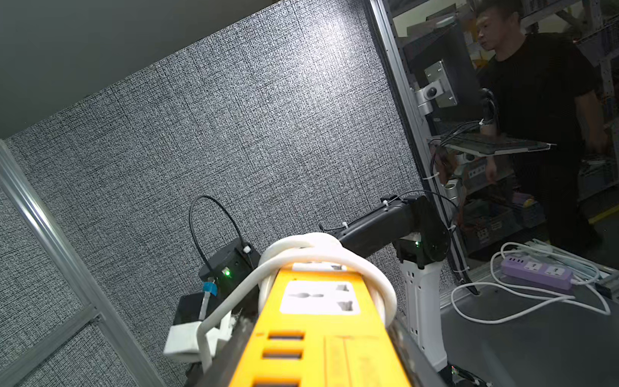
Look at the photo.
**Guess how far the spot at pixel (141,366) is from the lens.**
approximately 76.7 cm

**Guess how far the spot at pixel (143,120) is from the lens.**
approximately 67.5 cm

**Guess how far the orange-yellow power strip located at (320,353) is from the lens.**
approximately 6.7 cm

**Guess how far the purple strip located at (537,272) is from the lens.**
approximately 70.1 cm

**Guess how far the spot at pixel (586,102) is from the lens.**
approximately 120.1 cm

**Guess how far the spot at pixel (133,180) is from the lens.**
approximately 69.8 cm

